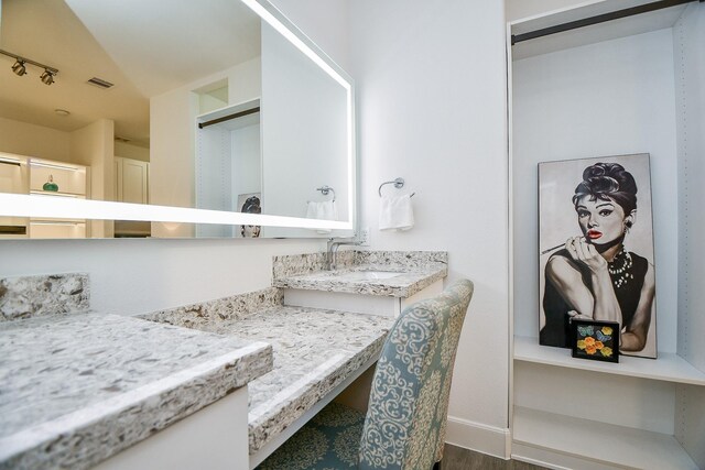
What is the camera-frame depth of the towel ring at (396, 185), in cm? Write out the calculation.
Opposite edges: (377, 191), (415, 191)
Actual size across the view ~ 23.8 cm
Size in pixels = 415 - 377 = 38 px
Focal length ~ 330 px
Distance from the camera = focal length * actual size / size in pixels = 330 * 23.8 / 38 = 206.7 cm
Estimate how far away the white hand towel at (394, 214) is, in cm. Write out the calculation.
Opposite edges: (403, 194), (403, 230)
Actual size across the view ~ 22.1 cm
Size in pixels = 230 - 194 = 36 px
Distance from the camera = focal length * actual size / size in pixels = 330 * 22.1 / 36 = 202.6 cm
